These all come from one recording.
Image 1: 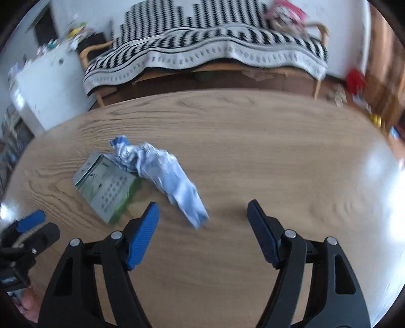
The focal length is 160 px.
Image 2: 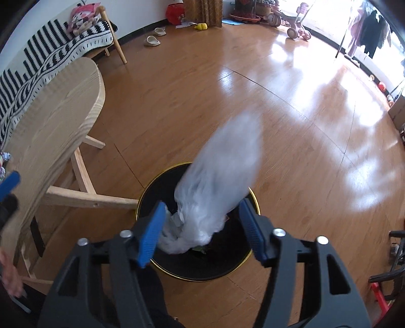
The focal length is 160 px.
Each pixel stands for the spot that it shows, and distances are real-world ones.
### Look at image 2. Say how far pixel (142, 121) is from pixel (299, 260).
About 31.0 in

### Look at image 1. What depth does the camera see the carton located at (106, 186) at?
About 5.6 in

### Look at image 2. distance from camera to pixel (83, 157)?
About 26.2 in

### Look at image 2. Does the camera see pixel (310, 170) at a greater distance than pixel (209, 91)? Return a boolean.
False

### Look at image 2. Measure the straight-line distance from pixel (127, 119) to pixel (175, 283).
About 31.1 in

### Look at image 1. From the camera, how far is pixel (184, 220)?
About 5.0 in

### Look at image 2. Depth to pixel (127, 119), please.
About 28.8 in

